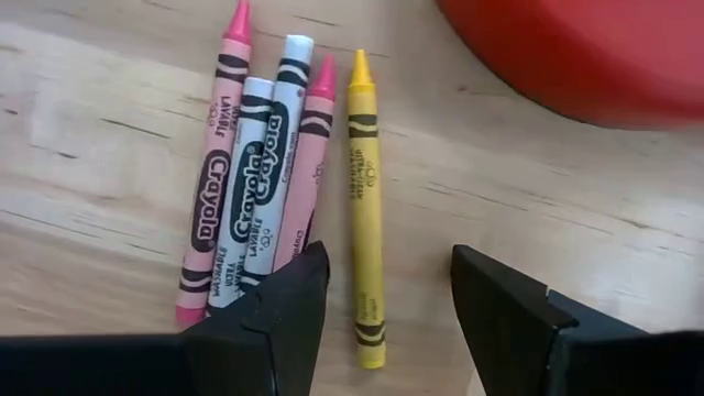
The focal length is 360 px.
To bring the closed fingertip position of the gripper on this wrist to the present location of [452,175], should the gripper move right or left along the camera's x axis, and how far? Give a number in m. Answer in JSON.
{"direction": "right", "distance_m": 0.018}

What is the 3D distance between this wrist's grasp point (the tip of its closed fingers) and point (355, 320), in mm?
22

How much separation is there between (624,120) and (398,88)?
0.063 meters

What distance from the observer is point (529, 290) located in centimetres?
7.4

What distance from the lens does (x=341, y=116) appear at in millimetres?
106

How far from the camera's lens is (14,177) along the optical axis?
0.105 meters

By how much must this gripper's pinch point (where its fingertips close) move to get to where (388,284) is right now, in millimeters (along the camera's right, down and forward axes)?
(-1, 8, 1)

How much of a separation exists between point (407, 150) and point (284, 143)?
3.6cm

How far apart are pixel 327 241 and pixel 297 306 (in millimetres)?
39

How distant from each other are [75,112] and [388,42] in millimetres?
95

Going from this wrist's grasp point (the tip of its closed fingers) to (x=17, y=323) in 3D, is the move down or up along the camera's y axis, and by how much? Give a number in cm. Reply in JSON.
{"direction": "down", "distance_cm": 2.0}

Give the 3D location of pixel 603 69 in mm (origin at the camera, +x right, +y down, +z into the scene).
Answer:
(59, -31, 85)

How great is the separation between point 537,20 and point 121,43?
114 millimetres

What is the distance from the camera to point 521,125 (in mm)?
108

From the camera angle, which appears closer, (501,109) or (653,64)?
(653,64)

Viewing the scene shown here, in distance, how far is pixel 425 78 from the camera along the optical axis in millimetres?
106

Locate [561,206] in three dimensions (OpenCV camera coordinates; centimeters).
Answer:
(6.3, 0.3, 11.0)

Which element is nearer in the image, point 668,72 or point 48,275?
point 668,72

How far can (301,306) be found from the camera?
7.4 cm

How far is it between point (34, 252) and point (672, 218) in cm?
19.8

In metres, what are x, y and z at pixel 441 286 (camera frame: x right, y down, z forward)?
(0.026, 0.028, 0.111)

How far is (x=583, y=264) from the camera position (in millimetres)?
112

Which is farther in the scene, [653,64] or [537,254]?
[537,254]

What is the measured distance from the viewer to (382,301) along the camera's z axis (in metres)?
0.108

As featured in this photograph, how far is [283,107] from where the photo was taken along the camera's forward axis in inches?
3.94
